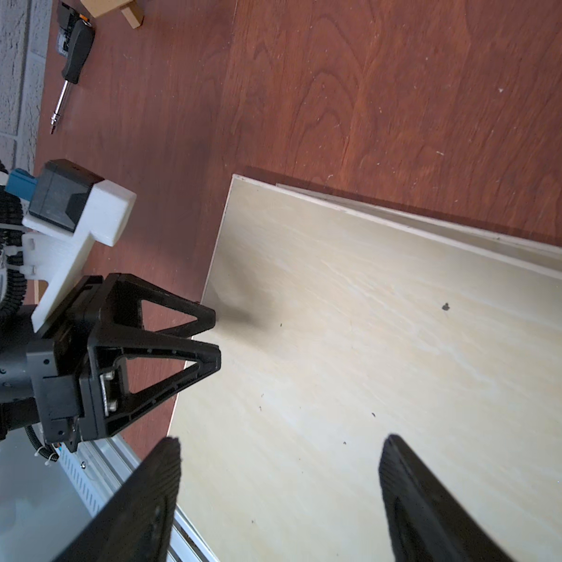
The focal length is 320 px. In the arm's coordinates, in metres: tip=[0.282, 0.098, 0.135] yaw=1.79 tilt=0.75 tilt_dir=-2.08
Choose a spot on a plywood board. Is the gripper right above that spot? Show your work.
Plywood board: pixel (432, 388)
Spot straight below the gripper: (400, 365)
Gap right in the picture ≈ 0.019 m
Gap up in the picture ≈ -0.009 m
Picture right, in the arm's axes = (cos(yaw), sin(yaw)) = (cos(1.79), sin(1.79)) = (-0.217, 0.976)
Picture up, in the arm's axes = (-sin(yaw), cos(yaw)) = (-0.976, -0.217)
Move = gap right * picture right + gap up * picture up = 0.019 * (-0.217, 0.976) + (-0.009) * (-0.976, -0.217) = (0.005, 0.020) m
Goal = tip + move = (0.282, 0.098) + (0.005, 0.020) = (0.287, 0.118) m
Distance to move = sqrt(0.005^2 + 0.020^2) = 0.021 m
Lined up (within 0.02 m)? 0.021 >= 0.02, so no
